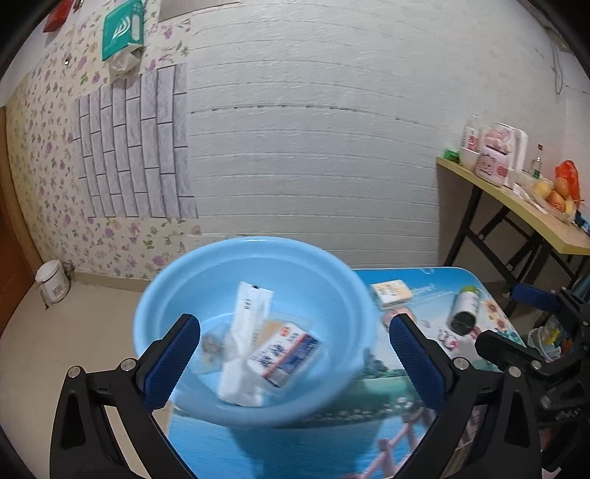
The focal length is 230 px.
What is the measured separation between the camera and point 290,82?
0.558m

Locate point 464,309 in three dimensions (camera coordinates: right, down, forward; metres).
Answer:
(0.268, 0.094, 0.276)

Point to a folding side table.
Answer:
(516,206)

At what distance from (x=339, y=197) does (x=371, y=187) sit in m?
0.122

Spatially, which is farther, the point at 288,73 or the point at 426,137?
the point at 426,137

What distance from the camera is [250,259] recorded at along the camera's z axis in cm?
32.9

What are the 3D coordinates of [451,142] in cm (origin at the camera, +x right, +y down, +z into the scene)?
(59.7, -41.2, 64.0)

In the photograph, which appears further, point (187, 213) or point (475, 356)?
point (187, 213)

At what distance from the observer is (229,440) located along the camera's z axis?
0.170 meters

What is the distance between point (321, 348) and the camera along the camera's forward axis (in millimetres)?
221

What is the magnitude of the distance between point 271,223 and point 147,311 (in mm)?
667

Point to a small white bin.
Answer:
(53,282)

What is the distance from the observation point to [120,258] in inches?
36.39

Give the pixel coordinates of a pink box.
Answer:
(495,158)

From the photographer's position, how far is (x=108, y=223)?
31.80 inches

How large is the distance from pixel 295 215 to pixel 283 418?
0.741m

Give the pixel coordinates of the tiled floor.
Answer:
[55,349]

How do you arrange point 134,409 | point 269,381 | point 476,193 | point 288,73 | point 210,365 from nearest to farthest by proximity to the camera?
point 134,409 < point 269,381 < point 210,365 < point 288,73 < point 476,193

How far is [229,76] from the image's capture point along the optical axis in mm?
534

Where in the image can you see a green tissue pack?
(122, 27)

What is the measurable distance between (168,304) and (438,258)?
3.667 feet

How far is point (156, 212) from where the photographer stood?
0.797 metres
